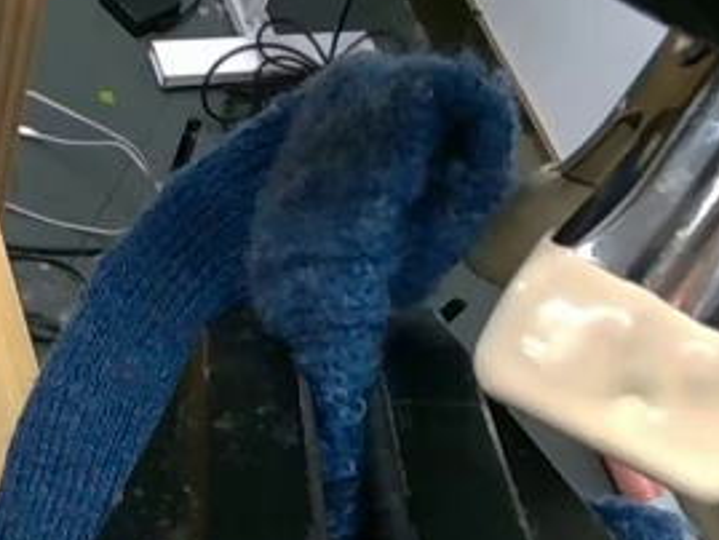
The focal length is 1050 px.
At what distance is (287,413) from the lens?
0.232 ft

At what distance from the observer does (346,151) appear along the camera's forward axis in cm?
8.4

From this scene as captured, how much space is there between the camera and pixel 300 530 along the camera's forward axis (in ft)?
0.208

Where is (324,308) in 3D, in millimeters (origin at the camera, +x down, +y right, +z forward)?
(3, -3, 77)

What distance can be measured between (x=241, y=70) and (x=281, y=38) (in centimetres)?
8.3

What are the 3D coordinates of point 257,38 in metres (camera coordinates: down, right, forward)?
(-0.273, -0.120, 1.208)

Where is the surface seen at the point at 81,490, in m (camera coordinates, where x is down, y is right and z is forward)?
(0.020, -0.025, 0.094)

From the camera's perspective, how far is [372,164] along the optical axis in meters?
0.082

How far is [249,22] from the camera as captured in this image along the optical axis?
4.035ft

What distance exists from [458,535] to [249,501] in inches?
0.50

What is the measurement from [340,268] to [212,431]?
0.67 inches

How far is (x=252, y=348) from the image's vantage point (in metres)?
0.078

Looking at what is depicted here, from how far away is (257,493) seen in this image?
6.5 centimetres

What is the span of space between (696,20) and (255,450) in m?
0.037

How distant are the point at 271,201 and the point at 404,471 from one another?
0.098 ft

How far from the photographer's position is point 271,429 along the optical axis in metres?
0.069

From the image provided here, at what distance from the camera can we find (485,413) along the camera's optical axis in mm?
73
